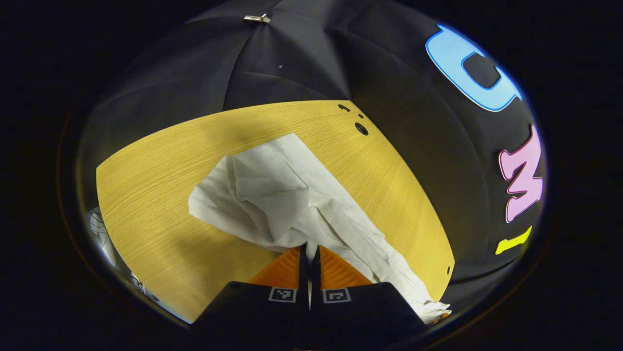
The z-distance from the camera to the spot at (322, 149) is 0.275 m.
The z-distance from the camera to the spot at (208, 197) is 0.131 m.
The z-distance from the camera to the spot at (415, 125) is 0.378 m.
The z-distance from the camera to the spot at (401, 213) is 0.312 m.
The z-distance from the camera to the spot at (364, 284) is 0.073 m.
